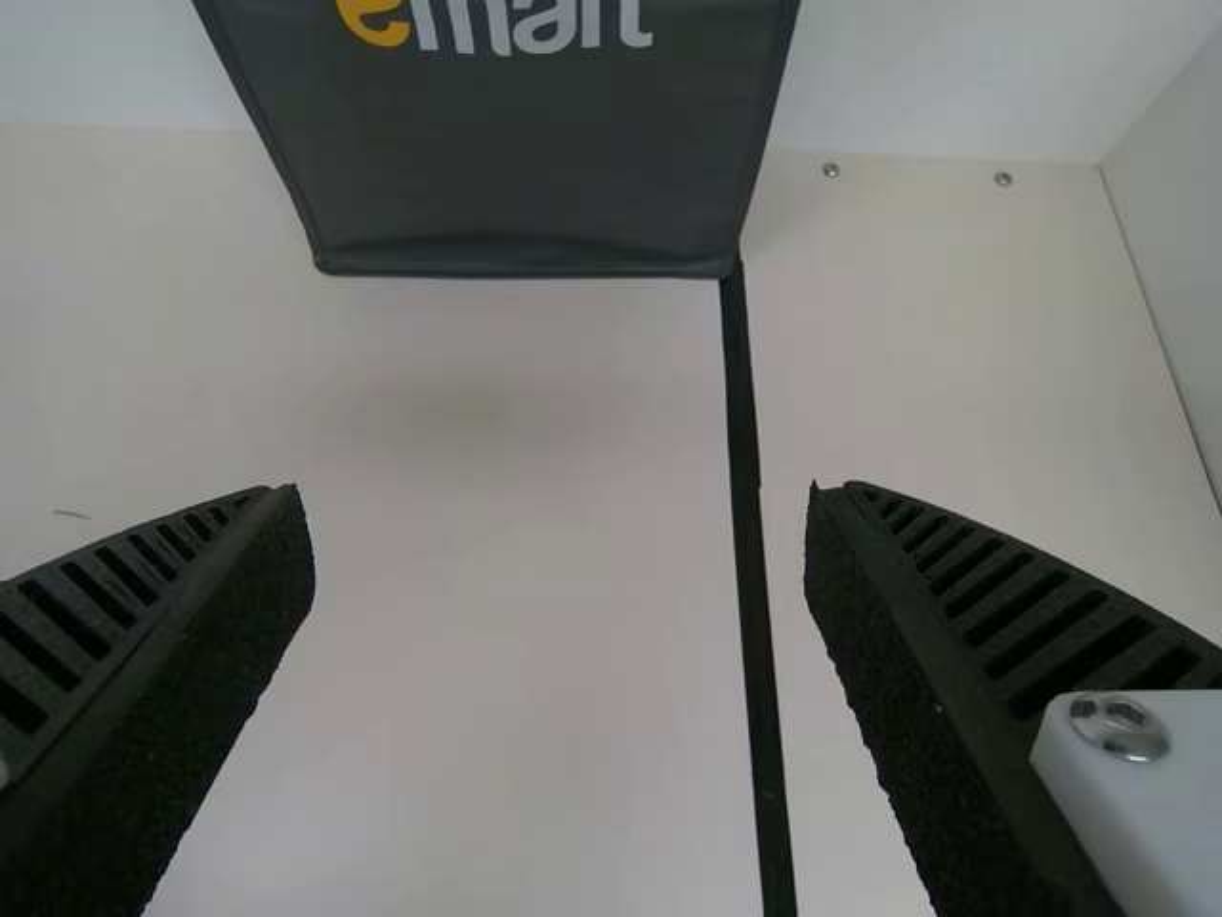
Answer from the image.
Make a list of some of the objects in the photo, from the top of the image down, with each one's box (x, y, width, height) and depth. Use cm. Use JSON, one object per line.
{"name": "black shopping bag", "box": [195, 0, 603, 277], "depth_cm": 41.4}
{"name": "black strap", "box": [720, 260, 76, 657], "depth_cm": 41.9}

